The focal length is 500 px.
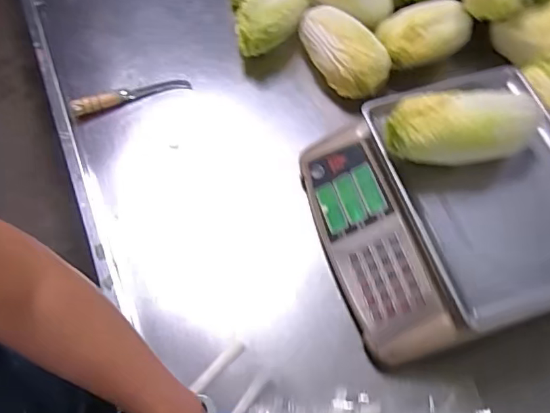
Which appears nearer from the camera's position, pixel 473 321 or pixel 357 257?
pixel 473 321

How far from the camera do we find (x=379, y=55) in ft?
2.414

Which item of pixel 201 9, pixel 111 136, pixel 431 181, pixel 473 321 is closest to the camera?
pixel 473 321

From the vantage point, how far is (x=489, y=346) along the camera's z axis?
59.6 cm

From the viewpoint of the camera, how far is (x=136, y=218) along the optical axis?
0.721 metres

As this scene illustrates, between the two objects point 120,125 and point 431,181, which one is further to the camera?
point 120,125

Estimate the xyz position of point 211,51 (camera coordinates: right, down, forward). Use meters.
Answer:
(-0.111, -0.271, 0.875)

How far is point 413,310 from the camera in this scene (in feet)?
1.928

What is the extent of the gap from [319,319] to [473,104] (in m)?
0.318

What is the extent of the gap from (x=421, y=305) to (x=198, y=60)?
0.560 meters

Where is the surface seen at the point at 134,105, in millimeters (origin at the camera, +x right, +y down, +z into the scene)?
(-230, -166, 810)

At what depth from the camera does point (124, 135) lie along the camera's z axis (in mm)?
792

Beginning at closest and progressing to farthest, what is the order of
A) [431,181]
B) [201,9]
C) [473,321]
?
[473,321]
[431,181]
[201,9]

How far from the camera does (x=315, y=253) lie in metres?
0.685

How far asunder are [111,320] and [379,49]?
1.774 feet

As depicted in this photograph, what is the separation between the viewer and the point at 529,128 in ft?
1.958

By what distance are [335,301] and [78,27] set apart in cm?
69.5

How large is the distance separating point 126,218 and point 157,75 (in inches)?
10.78

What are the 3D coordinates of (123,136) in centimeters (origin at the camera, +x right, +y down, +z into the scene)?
(-24.5, -11.2, 79.2)

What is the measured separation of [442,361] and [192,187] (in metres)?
0.418

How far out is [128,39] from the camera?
89.3cm

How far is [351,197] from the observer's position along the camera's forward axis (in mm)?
664

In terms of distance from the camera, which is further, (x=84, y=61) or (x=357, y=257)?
(x=84, y=61)
